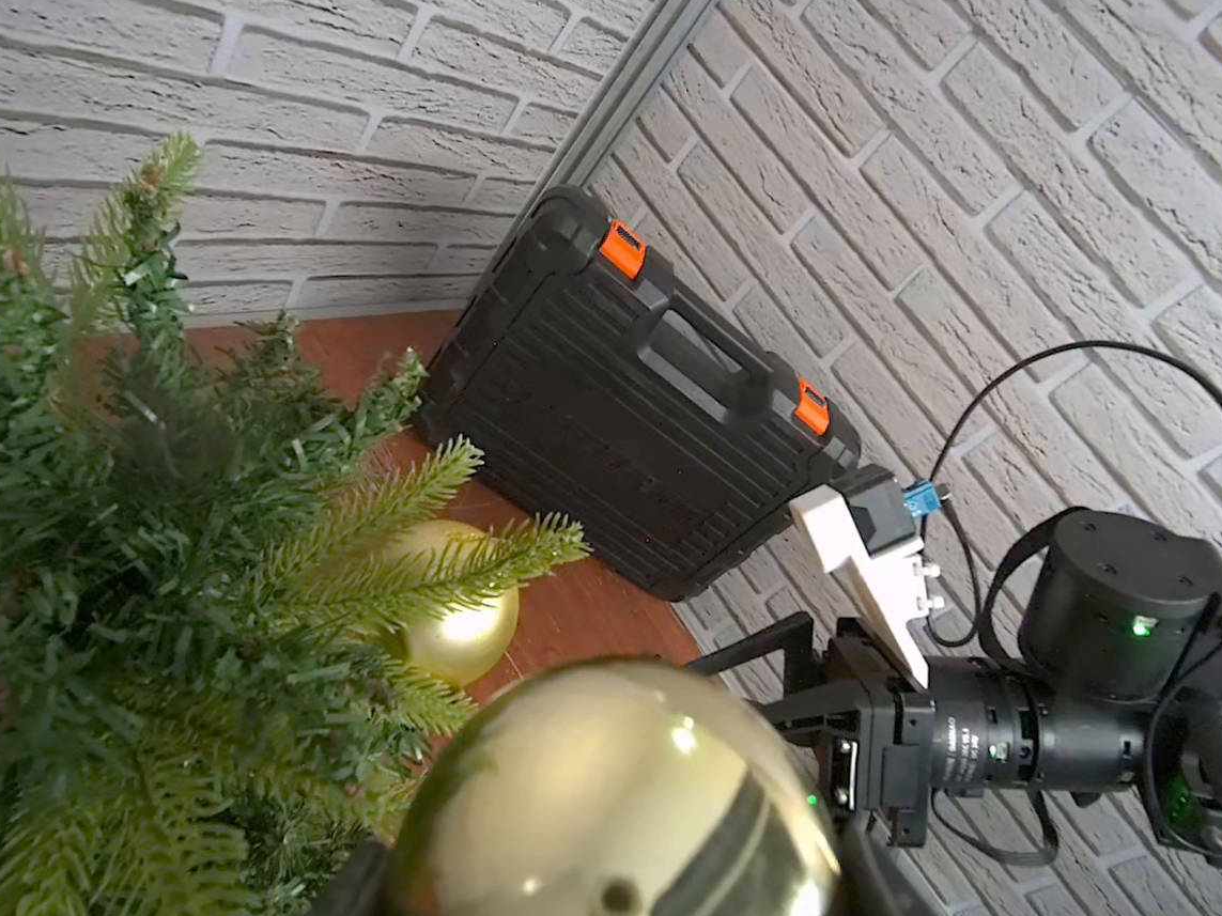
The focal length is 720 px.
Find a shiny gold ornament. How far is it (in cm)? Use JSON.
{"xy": [612, 878], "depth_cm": 7.1}
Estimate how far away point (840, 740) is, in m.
0.308
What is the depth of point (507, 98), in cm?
70.2
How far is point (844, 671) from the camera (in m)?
0.332
